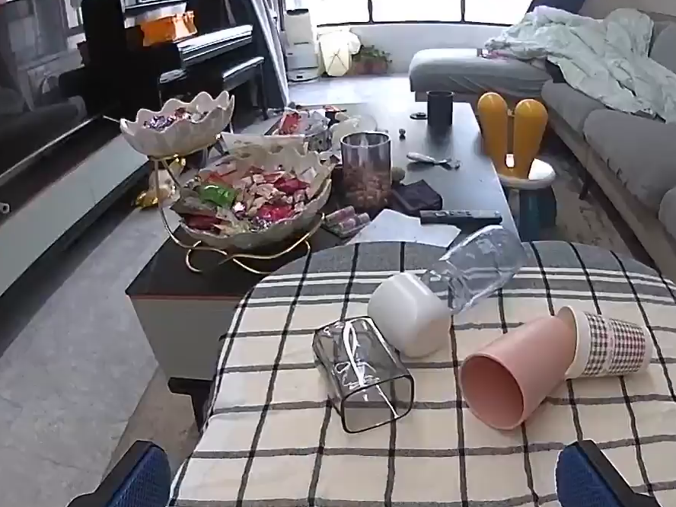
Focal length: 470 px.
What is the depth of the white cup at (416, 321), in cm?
45.9
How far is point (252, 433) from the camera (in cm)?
39.9
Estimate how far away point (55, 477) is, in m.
0.882
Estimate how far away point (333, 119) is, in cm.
120.6
